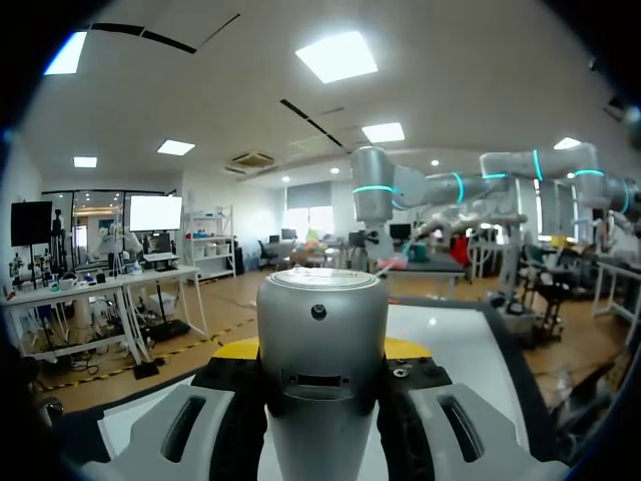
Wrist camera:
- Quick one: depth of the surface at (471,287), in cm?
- It's about 305.8 cm away.
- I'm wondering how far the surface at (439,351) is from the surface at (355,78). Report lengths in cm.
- ~238.0 cm
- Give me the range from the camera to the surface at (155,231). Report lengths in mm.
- It's roughly 1682 mm from the lens.
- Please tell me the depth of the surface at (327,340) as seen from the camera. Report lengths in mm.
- The surface at (327,340) sits about 67 mm away.
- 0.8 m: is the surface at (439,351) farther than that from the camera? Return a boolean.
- false
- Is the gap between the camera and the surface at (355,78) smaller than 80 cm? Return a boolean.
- false
